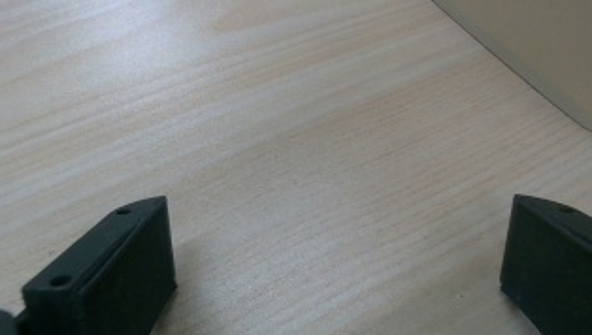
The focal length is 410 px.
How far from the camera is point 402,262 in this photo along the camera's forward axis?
0.104 m

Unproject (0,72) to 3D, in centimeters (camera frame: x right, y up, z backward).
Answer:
(-9.8, 3.2, -14.0)

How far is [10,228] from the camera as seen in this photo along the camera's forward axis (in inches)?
4.33

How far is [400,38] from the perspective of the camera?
0.483 ft

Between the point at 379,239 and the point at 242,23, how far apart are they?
9.4 cm

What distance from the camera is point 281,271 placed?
10.3 cm

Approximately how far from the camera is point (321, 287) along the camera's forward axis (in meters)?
0.101

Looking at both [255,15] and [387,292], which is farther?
[255,15]

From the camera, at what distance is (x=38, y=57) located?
14.3 cm

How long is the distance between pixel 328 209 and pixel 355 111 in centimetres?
3.5

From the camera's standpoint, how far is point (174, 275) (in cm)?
9.9

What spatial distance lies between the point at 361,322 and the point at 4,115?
12.4 centimetres

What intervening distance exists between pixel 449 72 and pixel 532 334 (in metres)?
0.085

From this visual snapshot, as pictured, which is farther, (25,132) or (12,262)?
(25,132)

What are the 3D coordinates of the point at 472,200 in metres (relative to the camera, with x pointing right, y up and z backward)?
(0.049, -0.009, -0.113)

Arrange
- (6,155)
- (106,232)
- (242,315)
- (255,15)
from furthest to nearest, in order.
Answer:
(255,15) > (6,155) > (242,315) > (106,232)

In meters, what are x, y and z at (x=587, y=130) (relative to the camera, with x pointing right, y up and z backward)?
(0.091, 0.011, -0.125)

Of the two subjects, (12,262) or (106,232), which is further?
(12,262)

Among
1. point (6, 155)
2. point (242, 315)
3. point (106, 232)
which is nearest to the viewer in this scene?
point (106, 232)

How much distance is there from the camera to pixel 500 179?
11.7 cm

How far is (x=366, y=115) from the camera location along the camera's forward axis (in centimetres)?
12.9

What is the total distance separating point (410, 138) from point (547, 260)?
0.058 m

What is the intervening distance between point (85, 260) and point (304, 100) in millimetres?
86
